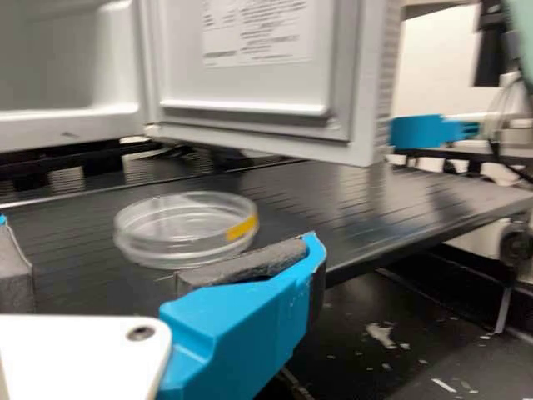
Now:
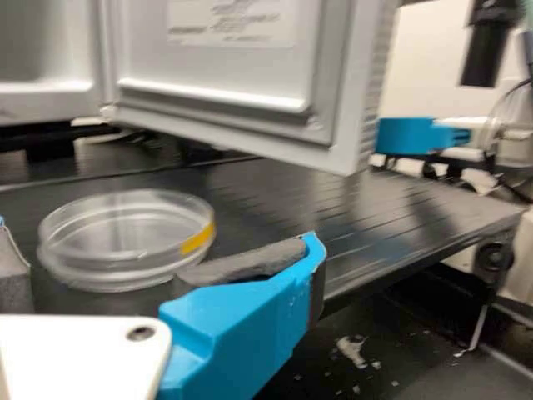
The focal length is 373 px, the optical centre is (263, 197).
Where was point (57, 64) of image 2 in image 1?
[106, 91]
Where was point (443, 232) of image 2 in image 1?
[456, 214]
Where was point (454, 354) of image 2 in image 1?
[480, 336]
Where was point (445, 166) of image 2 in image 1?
[465, 162]
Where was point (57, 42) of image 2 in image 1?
[106, 72]
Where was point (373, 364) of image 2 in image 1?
[401, 345]
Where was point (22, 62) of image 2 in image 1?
[74, 92]
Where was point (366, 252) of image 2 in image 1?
[384, 230]
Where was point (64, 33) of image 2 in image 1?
[112, 64]
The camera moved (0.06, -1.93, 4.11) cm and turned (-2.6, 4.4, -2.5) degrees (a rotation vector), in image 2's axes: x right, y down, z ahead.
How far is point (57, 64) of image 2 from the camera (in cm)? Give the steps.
In image 1: (106, 91)
Lens distortion: small
Without the rotation = (106, 91) rotated by (2.6, -4.4, 2.5) degrees = (74, 60)
Shift in x = 74 - 57 = 17 px
Pixels from centre = 74 - 263 = -189 px
Depth = (focal length · move right - pixels from centre · move ahead) / shift = (373 · 0.06 - (-189) · 4.11) / 17 = (22.38 - (-776.79)) / 17 = 799.17 / 17 = 47.0 cm
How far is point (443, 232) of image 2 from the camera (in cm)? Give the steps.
In image 1: (456, 214)
Lens distortion: small
Without the rotation = (456, 214) rotated by (2.6, -4.4, 2.5) degrees = (420, 204)
Shift in y = 204 - 232 = -28 px
Pixels from centre = 204 - 197 = 7 px
Depth = (focal length · move down - pixels from centre · move ahead) / shift = (373 · (-1.93) - 7 · 4.11) / (-28) = (-719.89 - 28.77) / (-28) = -748.66 / (-28) = 26.7 cm
